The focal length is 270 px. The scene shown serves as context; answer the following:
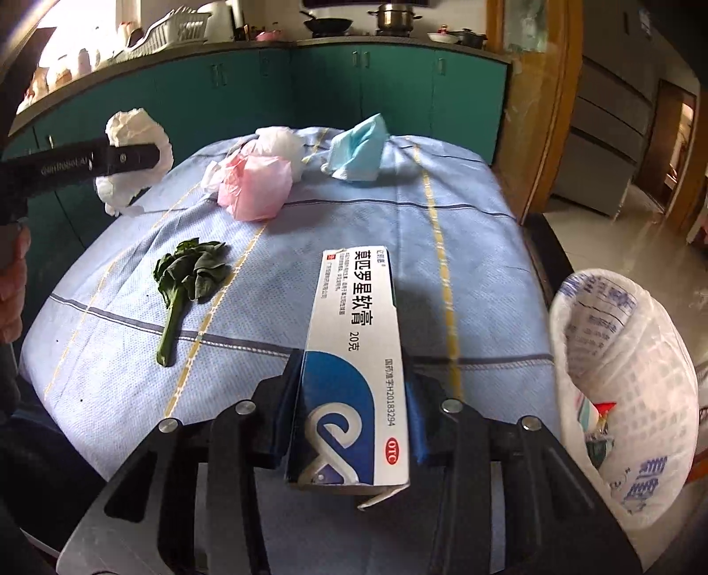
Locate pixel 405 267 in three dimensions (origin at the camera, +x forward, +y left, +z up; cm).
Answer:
(20.0, -4.1, 1.4)

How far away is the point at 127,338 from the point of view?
15.6 cm

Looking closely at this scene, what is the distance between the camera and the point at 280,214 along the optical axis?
0.833 feet

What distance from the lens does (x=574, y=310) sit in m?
0.221

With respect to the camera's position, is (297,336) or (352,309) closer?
(352,309)

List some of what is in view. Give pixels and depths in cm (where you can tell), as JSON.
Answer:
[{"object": "box", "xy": [350, 354], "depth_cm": 10.4}, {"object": "bag", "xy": [620, 398]}]

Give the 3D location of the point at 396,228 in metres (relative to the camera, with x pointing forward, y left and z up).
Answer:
(0.232, -0.040, 0.051)

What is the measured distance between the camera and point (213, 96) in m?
0.750

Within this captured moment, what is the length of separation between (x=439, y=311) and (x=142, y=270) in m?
0.265

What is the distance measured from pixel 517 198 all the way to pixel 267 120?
1347mm

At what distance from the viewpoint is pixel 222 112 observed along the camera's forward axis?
0.838 m

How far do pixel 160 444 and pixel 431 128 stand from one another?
1.778 m

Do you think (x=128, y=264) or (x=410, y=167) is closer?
(x=128, y=264)

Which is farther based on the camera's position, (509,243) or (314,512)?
(509,243)

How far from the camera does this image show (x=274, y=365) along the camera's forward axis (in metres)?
0.146

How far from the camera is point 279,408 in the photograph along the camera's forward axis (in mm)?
77

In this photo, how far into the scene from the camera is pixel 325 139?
1.293ft
